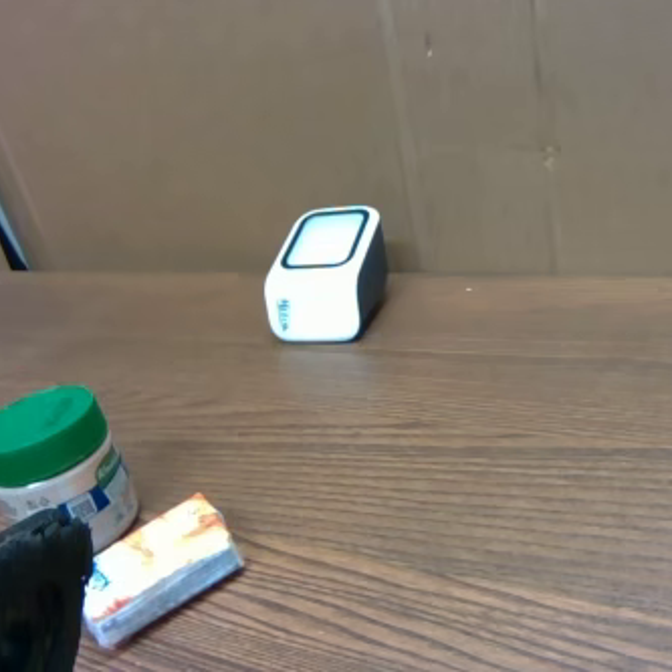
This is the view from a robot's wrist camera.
If the robot clears objects from right to left in the image, which does it pick first, the small orange packet located at <160, 564> or the green-lidded jar?
Answer:
the small orange packet
If you push the green-lidded jar sideways from its left side, as seen from the camera, does it move away from the gripper or toward the gripper?
Answer:
toward the gripper
